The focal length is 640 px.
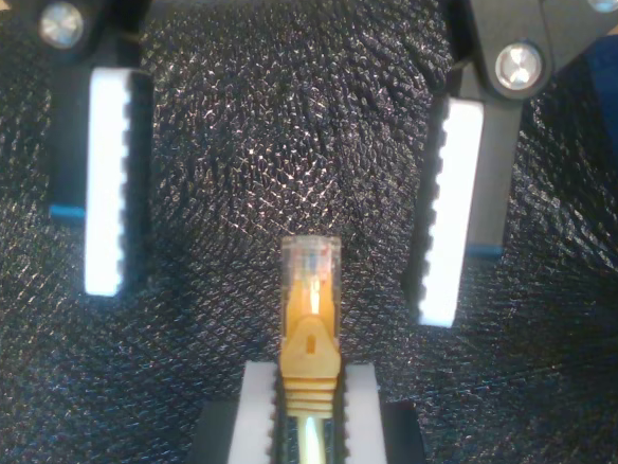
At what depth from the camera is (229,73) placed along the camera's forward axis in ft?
1.643

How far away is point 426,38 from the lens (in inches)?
20.32

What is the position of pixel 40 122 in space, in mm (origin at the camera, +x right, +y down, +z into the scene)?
(-198, -81, 482)

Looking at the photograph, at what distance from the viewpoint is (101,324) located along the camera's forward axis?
43.8 centimetres

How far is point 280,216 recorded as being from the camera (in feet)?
1.529

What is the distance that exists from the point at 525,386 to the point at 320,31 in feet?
1.008

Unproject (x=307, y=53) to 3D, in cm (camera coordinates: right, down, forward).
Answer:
(-0.1, -14.0, 50.9)

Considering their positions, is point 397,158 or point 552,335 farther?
point 397,158

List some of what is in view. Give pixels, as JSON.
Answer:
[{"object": "orange-yellow boot", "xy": [309, 352]}]

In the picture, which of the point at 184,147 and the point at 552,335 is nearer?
the point at 552,335

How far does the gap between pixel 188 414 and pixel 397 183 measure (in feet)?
0.714

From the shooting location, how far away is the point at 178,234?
45.9 cm

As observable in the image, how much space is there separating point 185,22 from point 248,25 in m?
0.049

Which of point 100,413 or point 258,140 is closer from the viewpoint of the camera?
point 100,413

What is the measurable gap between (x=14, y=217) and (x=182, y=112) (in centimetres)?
14.1

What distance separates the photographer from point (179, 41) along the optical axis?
1.665 ft

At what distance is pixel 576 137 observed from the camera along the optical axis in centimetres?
49.4

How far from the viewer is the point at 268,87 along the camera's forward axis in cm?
49.9
